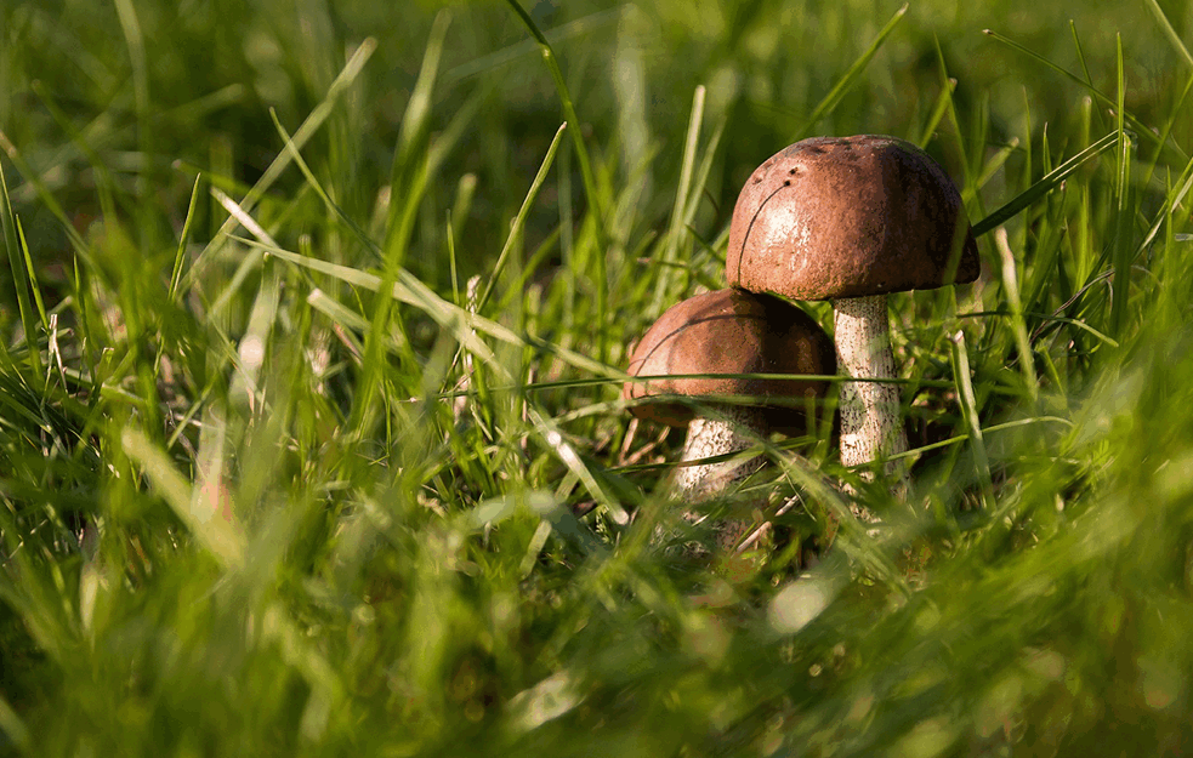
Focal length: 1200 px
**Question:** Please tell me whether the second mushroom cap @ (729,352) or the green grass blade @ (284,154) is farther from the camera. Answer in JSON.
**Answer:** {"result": "green grass blade"}

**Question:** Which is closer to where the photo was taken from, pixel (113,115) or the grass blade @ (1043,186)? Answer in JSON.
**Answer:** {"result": "grass blade @ (1043,186)"}

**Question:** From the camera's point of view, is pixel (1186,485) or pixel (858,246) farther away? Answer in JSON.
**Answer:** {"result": "pixel (858,246)"}

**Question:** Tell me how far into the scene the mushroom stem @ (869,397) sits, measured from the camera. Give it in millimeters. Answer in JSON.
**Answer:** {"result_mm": 340}

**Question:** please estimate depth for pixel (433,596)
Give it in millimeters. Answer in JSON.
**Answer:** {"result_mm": 241}

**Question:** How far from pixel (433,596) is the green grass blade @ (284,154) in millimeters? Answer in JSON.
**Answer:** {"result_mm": 222}

